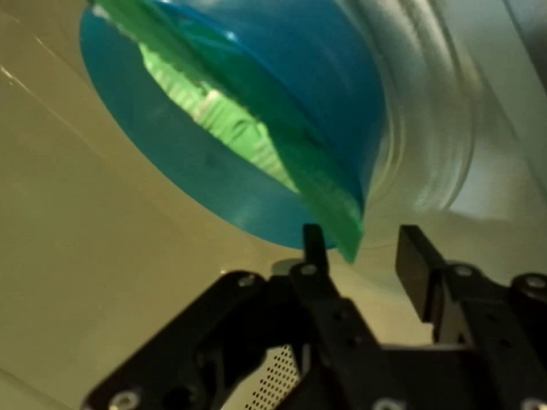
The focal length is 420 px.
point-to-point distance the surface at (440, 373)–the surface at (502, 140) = 103 millimeters
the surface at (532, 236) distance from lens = 183 millimeters
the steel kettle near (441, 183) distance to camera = Not in frame
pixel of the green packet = (239, 124)
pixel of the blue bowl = (335, 74)
